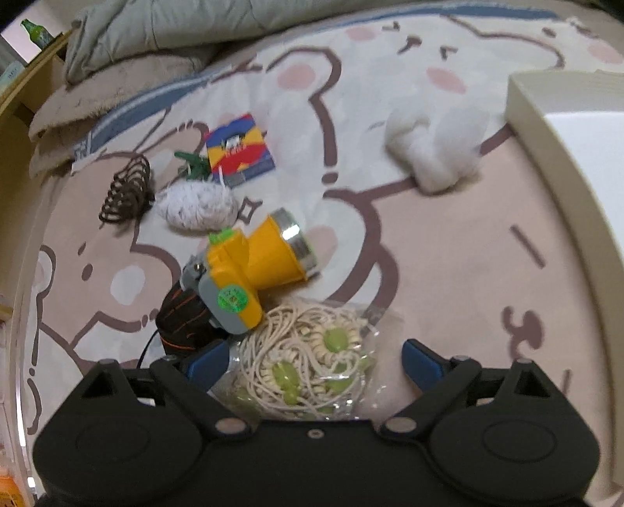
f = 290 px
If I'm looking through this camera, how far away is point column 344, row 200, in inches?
about 8.4 inches
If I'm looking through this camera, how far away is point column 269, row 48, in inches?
about 11.9 inches
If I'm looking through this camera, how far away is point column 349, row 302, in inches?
about 7.2 inches
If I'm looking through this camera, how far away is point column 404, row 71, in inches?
about 9.6 inches
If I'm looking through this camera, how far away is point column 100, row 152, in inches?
about 15.0 inches
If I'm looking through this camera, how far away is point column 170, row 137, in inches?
about 13.1 inches
